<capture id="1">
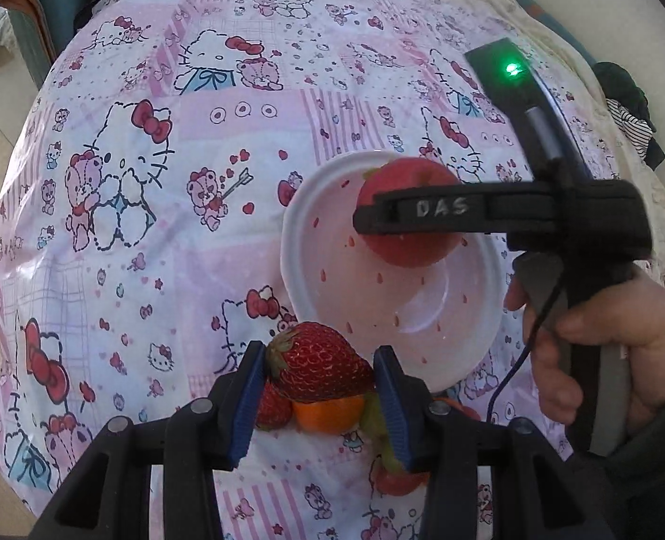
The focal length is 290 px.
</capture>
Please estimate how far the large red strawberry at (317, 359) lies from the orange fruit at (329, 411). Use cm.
7.0 centimeters
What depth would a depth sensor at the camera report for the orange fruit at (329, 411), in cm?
15.5 centimeters
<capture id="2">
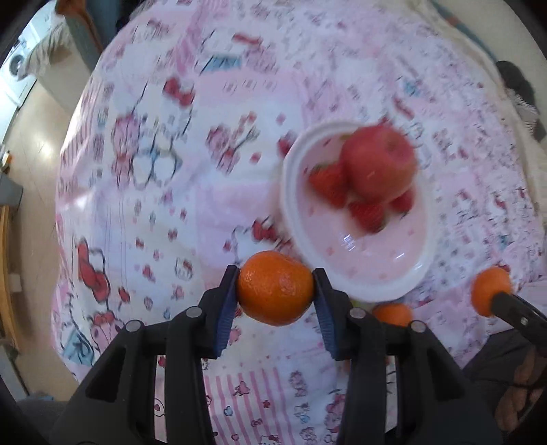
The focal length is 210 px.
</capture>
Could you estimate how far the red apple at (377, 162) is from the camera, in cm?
16.4 centimeters
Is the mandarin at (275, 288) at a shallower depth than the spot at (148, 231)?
yes
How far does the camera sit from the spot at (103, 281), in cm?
13.0 centimeters
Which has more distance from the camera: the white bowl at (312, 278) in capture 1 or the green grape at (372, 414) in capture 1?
the white bowl
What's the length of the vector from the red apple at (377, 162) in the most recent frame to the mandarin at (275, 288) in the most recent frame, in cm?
13.8 centimeters
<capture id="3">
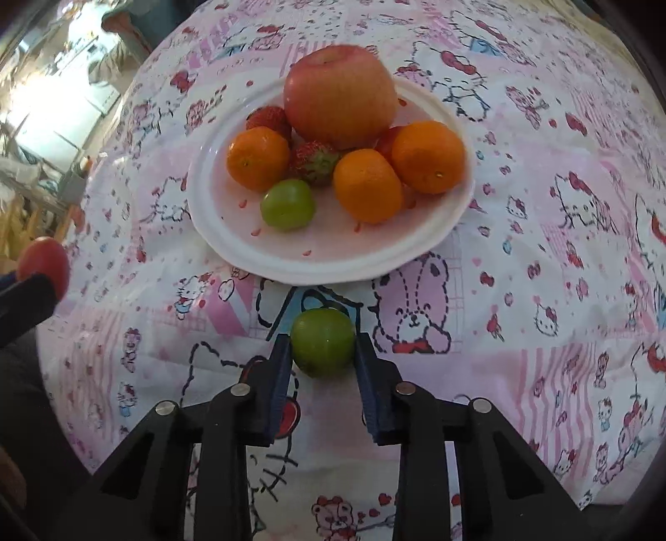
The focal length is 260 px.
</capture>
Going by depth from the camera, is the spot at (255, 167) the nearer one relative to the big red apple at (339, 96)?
no
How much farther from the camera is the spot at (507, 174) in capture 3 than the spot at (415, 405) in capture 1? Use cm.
5.8 centimeters
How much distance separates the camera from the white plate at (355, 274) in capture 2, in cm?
18.7 centimeters
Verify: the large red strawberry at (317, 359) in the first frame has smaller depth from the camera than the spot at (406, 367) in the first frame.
yes
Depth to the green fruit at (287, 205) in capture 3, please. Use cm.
14.1 centimeters
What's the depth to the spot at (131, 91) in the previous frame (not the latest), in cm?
16.5 centimeters
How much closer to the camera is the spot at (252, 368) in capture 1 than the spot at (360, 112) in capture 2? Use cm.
14.2 centimeters
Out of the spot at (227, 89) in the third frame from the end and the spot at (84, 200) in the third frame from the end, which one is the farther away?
the spot at (227, 89) in the third frame from the end
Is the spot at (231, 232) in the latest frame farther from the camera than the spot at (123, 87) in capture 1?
no
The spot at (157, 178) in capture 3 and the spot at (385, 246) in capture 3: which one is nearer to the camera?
the spot at (385, 246) in capture 3
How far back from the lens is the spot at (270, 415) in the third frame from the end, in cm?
15.2 centimeters
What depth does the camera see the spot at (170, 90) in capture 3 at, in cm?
21.7 centimeters
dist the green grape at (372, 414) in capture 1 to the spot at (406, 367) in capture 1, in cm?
5.3 centimeters
